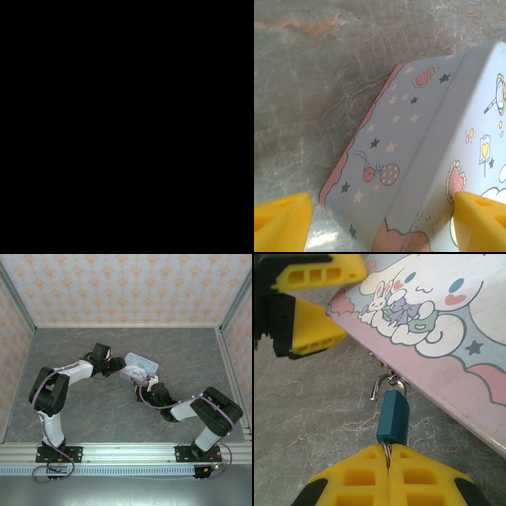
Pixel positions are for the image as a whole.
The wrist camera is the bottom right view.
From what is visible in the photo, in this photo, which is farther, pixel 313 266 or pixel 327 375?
pixel 327 375

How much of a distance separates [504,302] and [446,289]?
3.0 cm

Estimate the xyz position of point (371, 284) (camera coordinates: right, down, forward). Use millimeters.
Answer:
(-5, -63, 134)

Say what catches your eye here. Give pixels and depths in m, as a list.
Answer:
- tin (472, 333): 0.073 m
- key (387, 449): 0.085 m
- padlock (394, 417): 0.099 m

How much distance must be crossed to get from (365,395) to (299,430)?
0.09 metres

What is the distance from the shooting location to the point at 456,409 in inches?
2.45

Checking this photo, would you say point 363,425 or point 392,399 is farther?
point 363,425

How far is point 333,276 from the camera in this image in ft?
0.44

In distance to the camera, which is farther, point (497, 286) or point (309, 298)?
point (309, 298)

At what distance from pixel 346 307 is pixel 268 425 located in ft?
0.74

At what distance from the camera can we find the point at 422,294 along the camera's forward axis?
0.10 metres

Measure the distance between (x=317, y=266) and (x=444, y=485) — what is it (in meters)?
0.13

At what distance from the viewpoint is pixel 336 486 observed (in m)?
0.06

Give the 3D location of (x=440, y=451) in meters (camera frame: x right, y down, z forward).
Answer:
(0.039, 0.047, 0.133)

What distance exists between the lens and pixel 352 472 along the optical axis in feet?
0.24

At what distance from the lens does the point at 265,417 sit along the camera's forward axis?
303 mm

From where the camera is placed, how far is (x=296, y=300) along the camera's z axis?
20.5cm

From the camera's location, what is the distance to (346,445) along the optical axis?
0.18m
